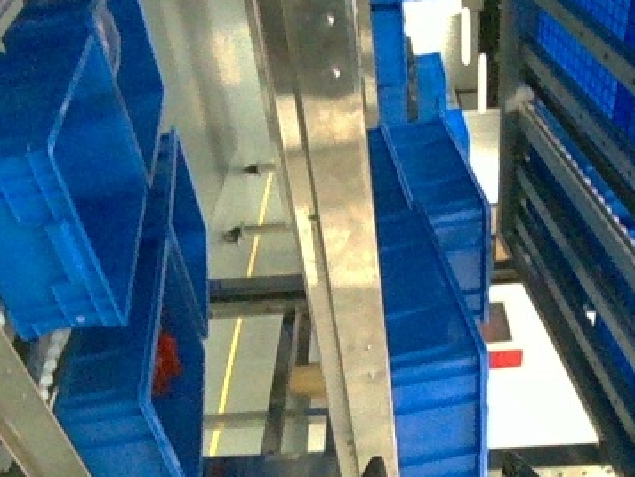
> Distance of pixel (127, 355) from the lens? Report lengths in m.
Close to 1.286 m.
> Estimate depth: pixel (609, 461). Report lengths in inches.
Approximately 54.4 in.
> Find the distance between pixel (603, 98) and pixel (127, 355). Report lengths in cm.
Best guess: 102.0 cm.
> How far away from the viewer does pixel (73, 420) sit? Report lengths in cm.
It's 123.3 cm away.
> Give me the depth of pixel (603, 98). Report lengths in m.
Roughly 1.388 m.
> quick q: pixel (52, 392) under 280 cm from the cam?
yep
